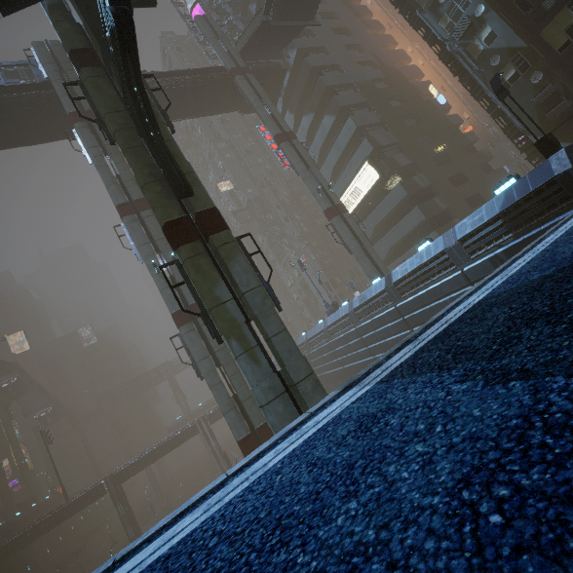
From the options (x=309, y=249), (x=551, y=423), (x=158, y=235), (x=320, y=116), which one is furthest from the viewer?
(x=309, y=249)

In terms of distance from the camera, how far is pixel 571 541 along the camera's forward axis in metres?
0.84

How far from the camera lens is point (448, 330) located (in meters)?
4.02

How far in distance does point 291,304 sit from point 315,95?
144 ft

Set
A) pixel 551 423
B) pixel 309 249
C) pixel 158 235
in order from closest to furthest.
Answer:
1. pixel 551 423
2. pixel 158 235
3. pixel 309 249

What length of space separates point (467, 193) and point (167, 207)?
33.4 m

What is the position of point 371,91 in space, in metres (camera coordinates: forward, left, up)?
(35.27, -9.89, 22.70)

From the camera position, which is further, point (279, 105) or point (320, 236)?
point (320, 236)

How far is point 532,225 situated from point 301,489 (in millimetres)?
16073

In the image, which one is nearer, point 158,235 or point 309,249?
point 158,235

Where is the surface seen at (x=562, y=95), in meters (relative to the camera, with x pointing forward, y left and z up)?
(18.05, -16.72, 11.55)

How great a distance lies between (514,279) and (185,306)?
19.4m

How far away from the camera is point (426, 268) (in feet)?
61.1

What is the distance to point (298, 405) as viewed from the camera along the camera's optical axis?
10.7 meters

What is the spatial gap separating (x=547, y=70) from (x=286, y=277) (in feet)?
172

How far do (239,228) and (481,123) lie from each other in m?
48.2

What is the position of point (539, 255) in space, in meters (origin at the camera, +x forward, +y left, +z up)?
(5.25, -4.38, 0.54)

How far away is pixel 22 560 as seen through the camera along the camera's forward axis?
1698 inches

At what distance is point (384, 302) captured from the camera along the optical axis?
2339 centimetres

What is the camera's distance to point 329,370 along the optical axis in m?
34.9

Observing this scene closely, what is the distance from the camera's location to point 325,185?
28.9 meters

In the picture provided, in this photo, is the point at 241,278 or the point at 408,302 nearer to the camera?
the point at 241,278

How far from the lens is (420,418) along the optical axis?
6.90ft
